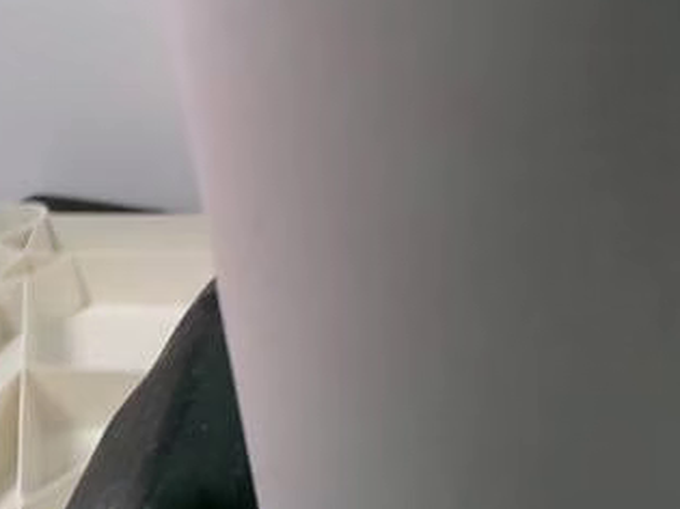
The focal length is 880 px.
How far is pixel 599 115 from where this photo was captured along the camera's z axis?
1.68 inches

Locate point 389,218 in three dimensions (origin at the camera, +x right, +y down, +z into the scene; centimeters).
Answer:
(0.3, -0.2, 4.9)

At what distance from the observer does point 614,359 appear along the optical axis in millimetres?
51

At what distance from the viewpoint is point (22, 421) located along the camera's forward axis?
0.414 meters

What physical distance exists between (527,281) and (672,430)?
1.5cm

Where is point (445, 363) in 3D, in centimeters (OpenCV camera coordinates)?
(0.6, 0.6, 5.2)

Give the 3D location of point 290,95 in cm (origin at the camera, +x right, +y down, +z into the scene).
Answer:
(-0.3, -0.9, 4.7)

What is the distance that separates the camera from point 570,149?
0.044 metres

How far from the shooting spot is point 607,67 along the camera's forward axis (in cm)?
4.1

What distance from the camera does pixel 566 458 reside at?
5.5cm

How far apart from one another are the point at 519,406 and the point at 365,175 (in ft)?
0.057

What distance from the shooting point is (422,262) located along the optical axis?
0.049m

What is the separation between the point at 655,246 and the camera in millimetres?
46

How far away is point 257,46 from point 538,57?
0.015 metres

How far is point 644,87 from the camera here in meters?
0.042
